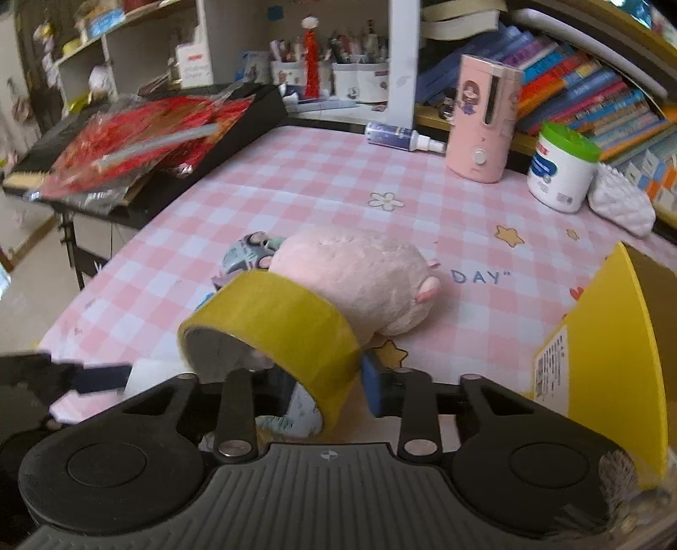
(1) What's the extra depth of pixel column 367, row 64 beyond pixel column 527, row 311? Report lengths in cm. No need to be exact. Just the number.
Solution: 29
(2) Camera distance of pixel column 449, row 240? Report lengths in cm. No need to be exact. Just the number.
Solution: 29
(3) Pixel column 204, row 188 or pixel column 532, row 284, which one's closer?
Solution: pixel column 532, row 284
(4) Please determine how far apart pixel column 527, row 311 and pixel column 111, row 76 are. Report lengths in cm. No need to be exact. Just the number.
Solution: 107
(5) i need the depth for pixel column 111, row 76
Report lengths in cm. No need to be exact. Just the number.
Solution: 60
